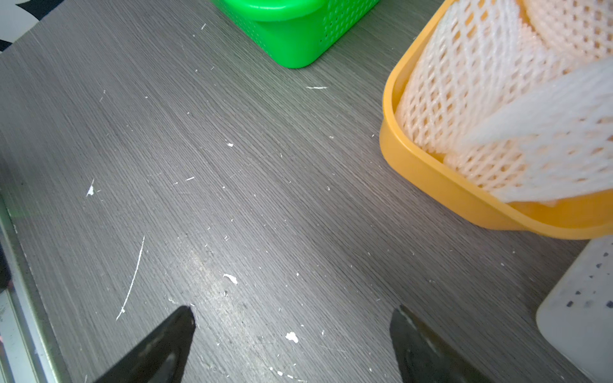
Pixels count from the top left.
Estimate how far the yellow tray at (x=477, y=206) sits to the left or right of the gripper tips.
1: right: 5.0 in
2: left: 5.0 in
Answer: 1
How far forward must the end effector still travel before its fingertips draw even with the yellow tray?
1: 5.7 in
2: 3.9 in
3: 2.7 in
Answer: 3
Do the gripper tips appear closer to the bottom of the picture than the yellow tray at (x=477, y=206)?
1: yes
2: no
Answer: 1
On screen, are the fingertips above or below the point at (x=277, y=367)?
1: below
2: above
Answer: 2
